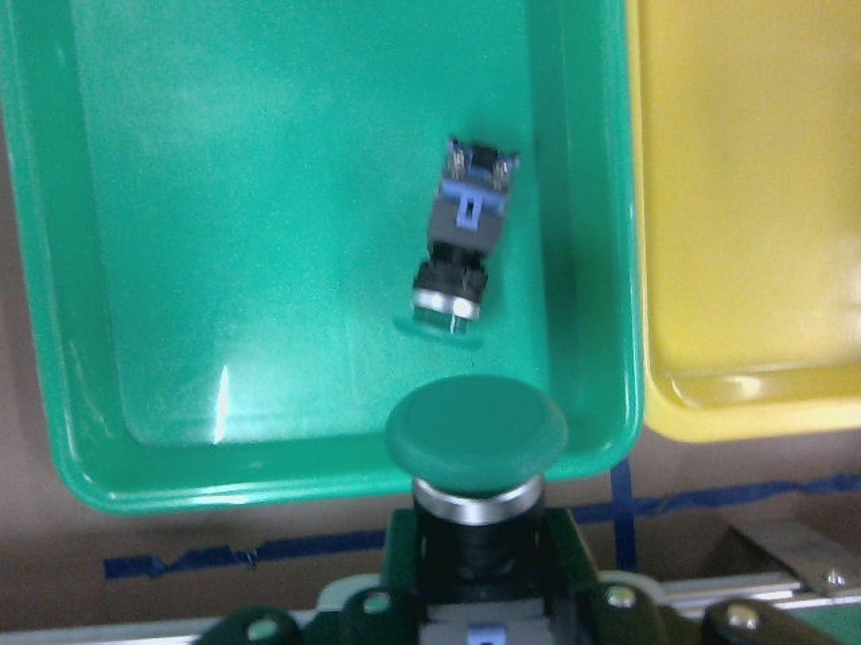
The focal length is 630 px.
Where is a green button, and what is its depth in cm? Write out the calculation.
Position in the image: (474, 436)
Edge pixels: (386, 436), (567, 436)
Apparent size = 567 - 386 = 181 px
True size ~ 4.0 cm
Depth = focal length * true size / apparent size = 630 * 4.0 / 181 = 13.9 cm
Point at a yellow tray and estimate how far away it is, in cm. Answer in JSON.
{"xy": [748, 93], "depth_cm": 29.7}
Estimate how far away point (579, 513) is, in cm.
31.4
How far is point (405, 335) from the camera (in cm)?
29.3
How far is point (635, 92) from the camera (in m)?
0.259
